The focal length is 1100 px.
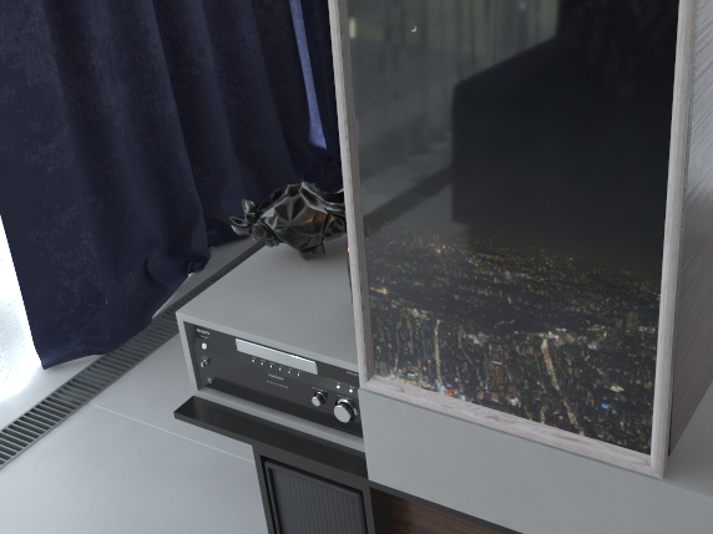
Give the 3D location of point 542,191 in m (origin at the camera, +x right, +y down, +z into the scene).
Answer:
(0.24, -0.10, 1.42)

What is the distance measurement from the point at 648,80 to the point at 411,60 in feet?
1.07

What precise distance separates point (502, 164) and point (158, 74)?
1612 mm

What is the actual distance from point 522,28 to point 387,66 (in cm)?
21

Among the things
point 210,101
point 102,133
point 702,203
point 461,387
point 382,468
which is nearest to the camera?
point 702,203

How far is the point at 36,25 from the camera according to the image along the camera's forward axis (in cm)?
252

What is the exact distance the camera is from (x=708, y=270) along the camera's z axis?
1.51 m

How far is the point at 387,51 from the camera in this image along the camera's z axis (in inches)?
57.5

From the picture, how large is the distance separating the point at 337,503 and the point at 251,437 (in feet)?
0.63

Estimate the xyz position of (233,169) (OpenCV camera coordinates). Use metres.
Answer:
(-0.35, -0.28, 3.18)

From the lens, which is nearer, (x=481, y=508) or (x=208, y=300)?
(x=481, y=508)

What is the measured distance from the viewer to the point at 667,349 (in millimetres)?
1399

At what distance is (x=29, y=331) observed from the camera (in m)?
2.81

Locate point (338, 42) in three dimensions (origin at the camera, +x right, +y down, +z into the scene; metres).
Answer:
(-0.02, -0.30, 1.49)

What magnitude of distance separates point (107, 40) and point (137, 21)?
9 cm

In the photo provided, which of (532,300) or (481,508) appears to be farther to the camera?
(481,508)

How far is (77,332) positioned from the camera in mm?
2839

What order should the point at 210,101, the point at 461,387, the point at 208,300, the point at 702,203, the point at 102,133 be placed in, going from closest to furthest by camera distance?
the point at 702,203 → the point at 461,387 → the point at 208,300 → the point at 102,133 → the point at 210,101

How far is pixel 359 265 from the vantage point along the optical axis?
164 cm

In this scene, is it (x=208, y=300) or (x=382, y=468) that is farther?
(x=208, y=300)

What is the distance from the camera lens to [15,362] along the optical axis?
2.75 metres

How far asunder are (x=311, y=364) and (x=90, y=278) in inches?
44.4

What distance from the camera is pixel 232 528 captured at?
7.36ft
